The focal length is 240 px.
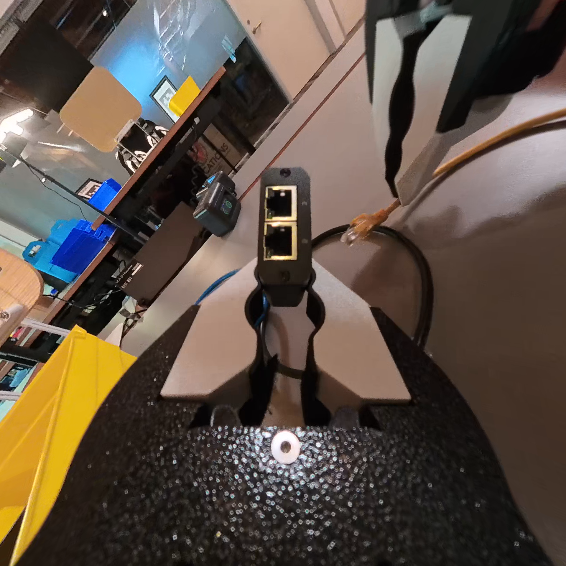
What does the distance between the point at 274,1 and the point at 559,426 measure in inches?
186.91

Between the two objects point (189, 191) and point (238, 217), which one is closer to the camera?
point (238, 217)

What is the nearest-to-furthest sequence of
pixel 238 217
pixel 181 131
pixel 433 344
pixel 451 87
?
pixel 451 87
pixel 433 344
pixel 238 217
pixel 181 131

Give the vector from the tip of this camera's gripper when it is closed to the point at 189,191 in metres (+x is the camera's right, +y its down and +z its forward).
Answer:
(-0.627, -0.596, 1.433)

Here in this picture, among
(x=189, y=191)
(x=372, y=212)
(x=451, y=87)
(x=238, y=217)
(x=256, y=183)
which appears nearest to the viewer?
(x=451, y=87)

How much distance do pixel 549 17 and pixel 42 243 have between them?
232.7 centimetres

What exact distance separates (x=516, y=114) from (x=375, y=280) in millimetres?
158

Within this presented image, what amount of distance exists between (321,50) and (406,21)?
4.78 meters

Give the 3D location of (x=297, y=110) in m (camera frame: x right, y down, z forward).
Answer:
(0.034, -0.403, 0.556)

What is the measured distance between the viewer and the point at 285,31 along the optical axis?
325.0 cm

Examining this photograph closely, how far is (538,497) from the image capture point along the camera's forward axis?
84 mm

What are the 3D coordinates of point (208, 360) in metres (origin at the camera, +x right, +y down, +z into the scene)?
(-0.022, 0.023, 0.071)

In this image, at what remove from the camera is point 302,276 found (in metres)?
0.09

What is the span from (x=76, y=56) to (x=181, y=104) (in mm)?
598

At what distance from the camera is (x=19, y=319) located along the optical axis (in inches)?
15.11

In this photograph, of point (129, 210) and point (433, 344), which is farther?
point (129, 210)

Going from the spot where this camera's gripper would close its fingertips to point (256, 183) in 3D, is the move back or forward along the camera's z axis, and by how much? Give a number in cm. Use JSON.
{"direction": "forward", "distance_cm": 31.6}

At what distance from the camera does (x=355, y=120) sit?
0.34m

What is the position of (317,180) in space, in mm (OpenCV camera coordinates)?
(46, -135, 313)

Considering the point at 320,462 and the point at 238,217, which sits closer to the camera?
the point at 320,462

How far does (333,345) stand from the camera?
0.08 m

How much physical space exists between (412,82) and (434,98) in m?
0.04

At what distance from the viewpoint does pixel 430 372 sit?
0.07m

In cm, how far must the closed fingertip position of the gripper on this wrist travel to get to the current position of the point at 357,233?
6.6

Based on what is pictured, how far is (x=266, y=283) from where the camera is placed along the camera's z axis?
0.09 m

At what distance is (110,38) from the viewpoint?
2622 mm

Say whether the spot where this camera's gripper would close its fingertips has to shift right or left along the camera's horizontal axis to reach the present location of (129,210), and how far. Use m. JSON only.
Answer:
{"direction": "left", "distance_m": 0.950}
